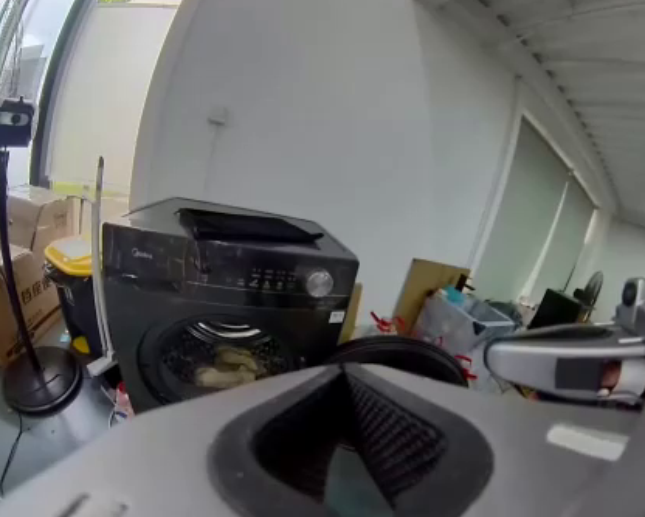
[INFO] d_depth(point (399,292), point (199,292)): 1144 mm
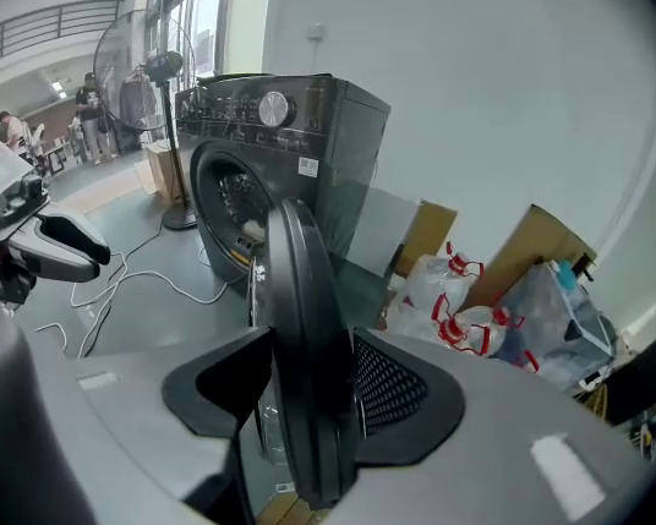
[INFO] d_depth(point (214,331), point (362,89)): 431 mm
